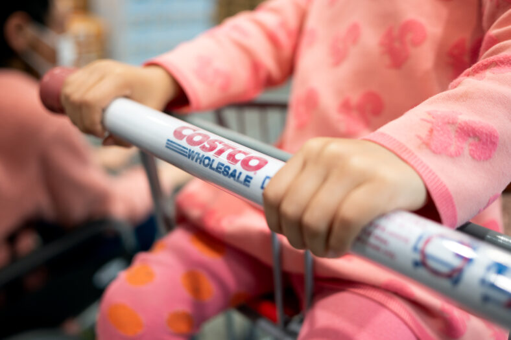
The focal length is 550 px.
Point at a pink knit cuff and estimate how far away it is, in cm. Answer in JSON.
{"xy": [425, 174], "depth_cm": 31.2}
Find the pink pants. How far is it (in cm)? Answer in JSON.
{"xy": [219, 287], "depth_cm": 48.9}
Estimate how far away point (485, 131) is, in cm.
32.8
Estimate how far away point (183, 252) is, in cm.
50.3
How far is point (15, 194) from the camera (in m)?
0.759
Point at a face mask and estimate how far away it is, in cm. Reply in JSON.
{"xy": [54, 43], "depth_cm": 90.8}
